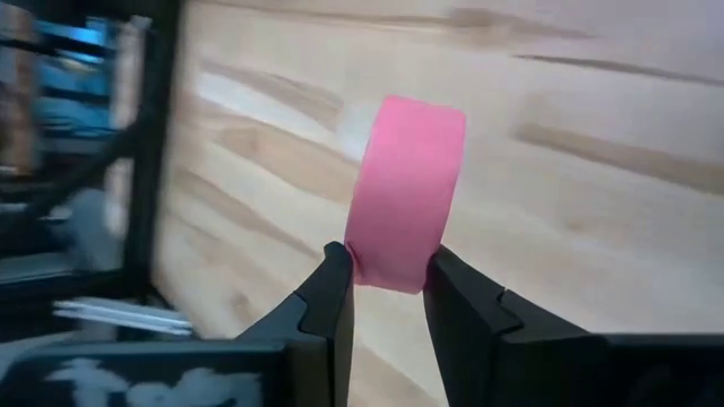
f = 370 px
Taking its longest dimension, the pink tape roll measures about 5 centimetres.
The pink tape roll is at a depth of 9 centimetres.
